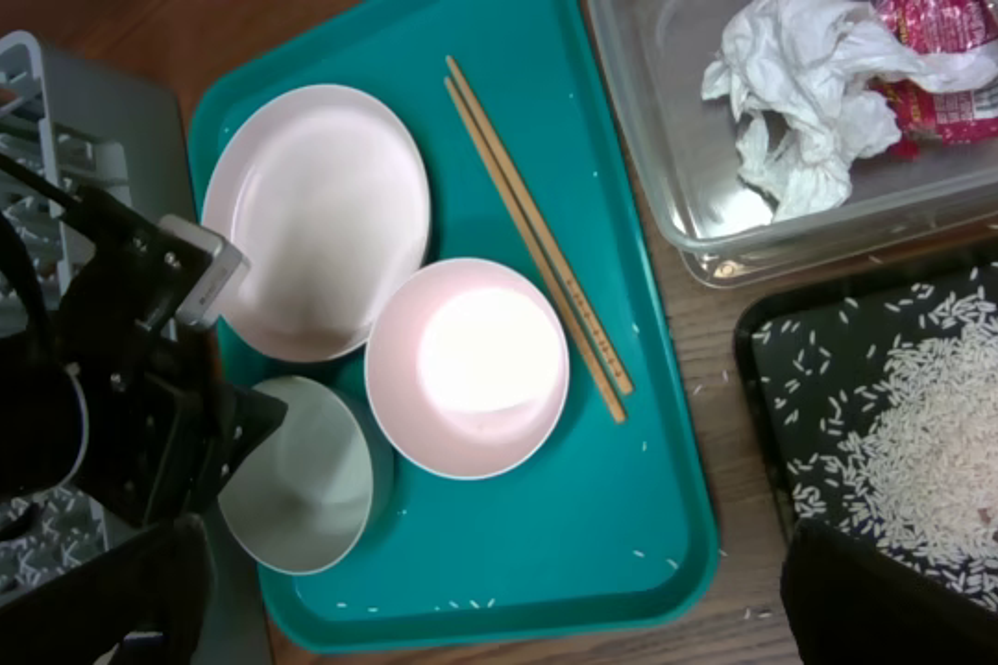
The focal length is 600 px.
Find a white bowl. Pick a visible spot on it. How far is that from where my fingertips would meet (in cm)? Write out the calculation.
Where the fingertips would meet: pixel (492, 550), depth ≈ 9.5 cm
White bowl: pixel (316, 202), depth ≈ 41.9 cm
Ahead = object depth - fingertip depth = 41.9 - 9.5 = 32.4 cm
Right of the fingertips ≈ -12.4 cm
Down from the fingertips ≈ -12.4 cm
Straight-line distance = √(ahead² + right² + down²) = √(32.4² + (-12.4)² + (-12.4)²) = 36.8 cm
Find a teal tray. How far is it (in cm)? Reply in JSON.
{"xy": [575, 538], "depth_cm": 34.7}
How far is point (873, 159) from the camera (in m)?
0.29
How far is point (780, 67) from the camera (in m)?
0.28
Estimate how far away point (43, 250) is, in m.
0.48
